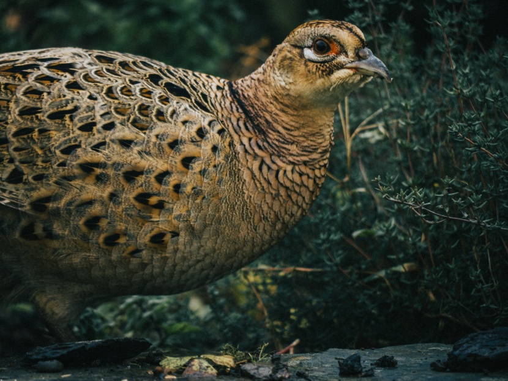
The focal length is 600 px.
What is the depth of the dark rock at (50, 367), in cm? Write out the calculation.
Opposite edges: (33, 367), (63, 365)
Real size ≈ 15.1 cm
Apparent size = √((63 − 33)² + (367 − 365)²) = 30 px
Depth = focal length × real size / apparent size = 600 × 15.1 / 30 = 302.0 cm
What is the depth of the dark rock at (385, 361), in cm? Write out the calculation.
Opposite edges: (372, 363), (397, 363)
Real size ≈ 13.0 cm
Apparent size = 397 − 372 = 25 px
Depth = focal length × real size / apparent size = 600 × 13.0 / 25 = 312.0 cm
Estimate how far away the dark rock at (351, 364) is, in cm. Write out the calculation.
Opposite edges: (338, 364), (361, 364)
Real size ≈ 11.6 cm
Apparent size = 361 − 338 = 23 px
Depth = focal length × real size / apparent size = 600 × 11.6 / 23 = 302.6 cm
